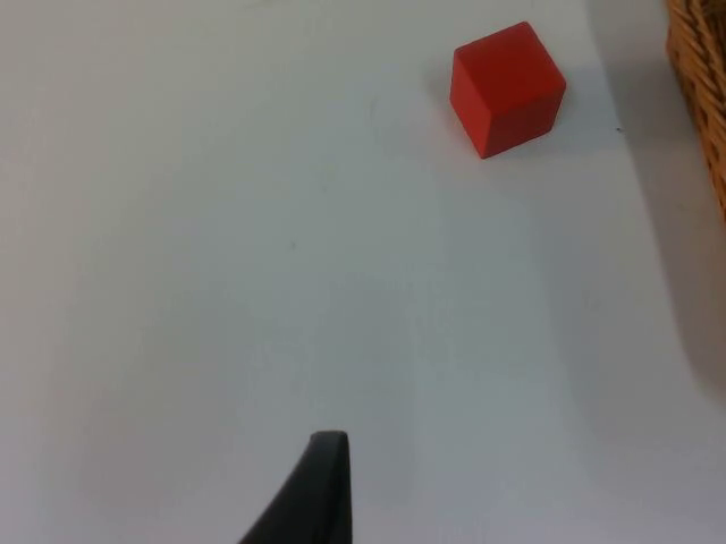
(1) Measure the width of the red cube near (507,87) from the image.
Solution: 6.7 cm.
